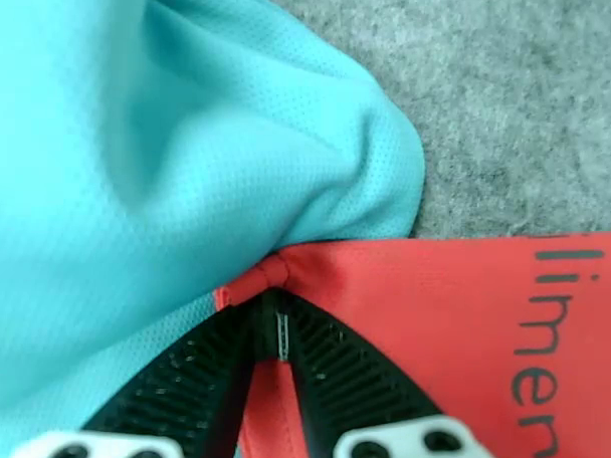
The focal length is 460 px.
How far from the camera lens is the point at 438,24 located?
0.13 m

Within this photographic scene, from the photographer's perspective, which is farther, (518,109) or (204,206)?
(518,109)

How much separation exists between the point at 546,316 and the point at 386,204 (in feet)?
0.17

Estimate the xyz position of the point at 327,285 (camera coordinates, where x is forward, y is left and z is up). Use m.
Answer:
(0.123, -0.006, -0.015)

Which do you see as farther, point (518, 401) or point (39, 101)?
point (518, 401)

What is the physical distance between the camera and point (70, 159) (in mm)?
92

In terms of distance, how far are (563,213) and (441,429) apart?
0.09 m

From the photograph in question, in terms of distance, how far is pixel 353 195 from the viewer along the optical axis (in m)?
0.13

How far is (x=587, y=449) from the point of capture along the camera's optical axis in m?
0.13

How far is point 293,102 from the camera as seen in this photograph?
123 millimetres

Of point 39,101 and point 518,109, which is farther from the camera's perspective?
point 518,109

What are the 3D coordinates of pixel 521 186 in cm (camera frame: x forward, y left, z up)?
(13.7, -6.3, 1.3)

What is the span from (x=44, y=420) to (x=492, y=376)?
119 millimetres

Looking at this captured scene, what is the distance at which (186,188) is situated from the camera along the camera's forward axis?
105mm

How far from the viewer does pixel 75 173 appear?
0.303ft

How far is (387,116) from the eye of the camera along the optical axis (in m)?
0.12

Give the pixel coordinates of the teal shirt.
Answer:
[164,141]

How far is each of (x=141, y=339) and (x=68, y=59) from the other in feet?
0.23
